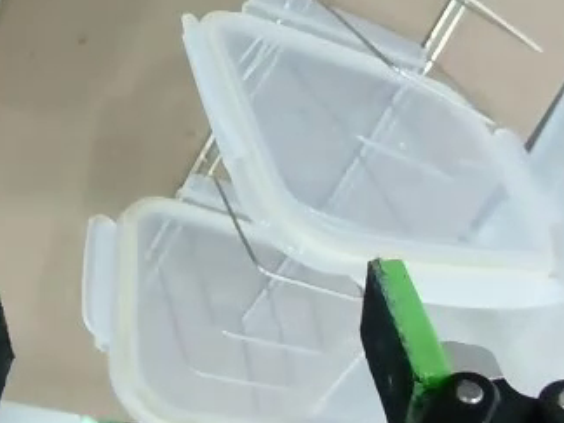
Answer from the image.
Is distance camera to the spot at (441, 354) smaller than 200 millimeters?
Yes.
What's the range from the camera to the spot at (58, 331)? No need to be exact.
378 millimeters, roughly.
Compute the depth of the spot at (469, 82) in camera coordinates. No need to be exact.
It's 378 millimeters away.
What's the distance from my viewpoint to the spot at (72, 373)? No need to be exact.
The depth is 400 millimeters.
Distance, the spot at (26, 105) to the spot at (13, 335)? No need to be exact.
My estimate is 157 millimeters.
Depth of the spot at (305, 28) from the viewer? No need to be exact.
Its depth is about 323 millimeters.
What's the camera depth reading for the spot at (26, 105)? No need to be exact.
Around 298 millimeters.
